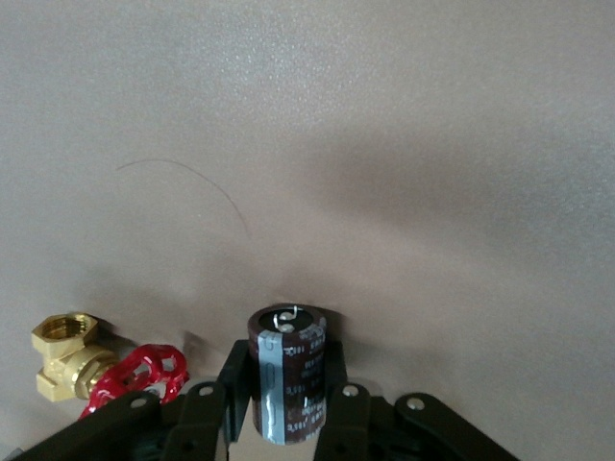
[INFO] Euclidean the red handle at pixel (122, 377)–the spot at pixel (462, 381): 0.135 metres
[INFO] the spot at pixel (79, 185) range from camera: 0.166 metres
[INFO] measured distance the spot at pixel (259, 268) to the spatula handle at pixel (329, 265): no spatula handle in this image
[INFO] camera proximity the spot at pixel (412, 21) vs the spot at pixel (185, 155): the spot at pixel (412, 21)
